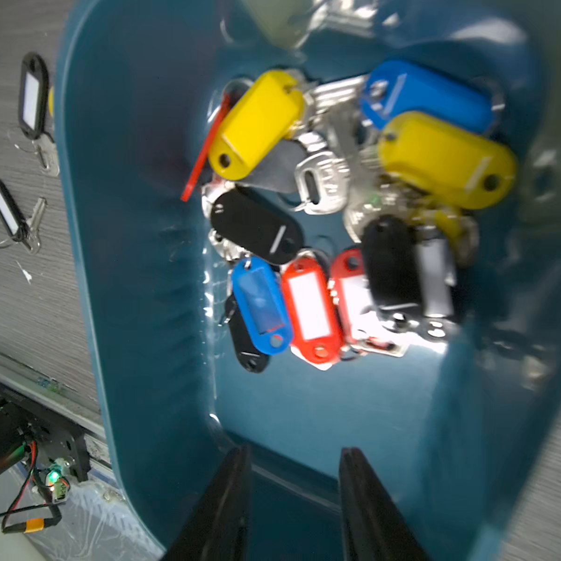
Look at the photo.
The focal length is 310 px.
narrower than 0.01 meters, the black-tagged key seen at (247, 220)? no
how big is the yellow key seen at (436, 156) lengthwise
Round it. Approximately 0.04 meters.
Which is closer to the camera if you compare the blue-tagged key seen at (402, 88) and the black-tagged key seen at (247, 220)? The blue-tagged key, it seems.
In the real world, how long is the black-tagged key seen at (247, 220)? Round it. About 0.04 meters.
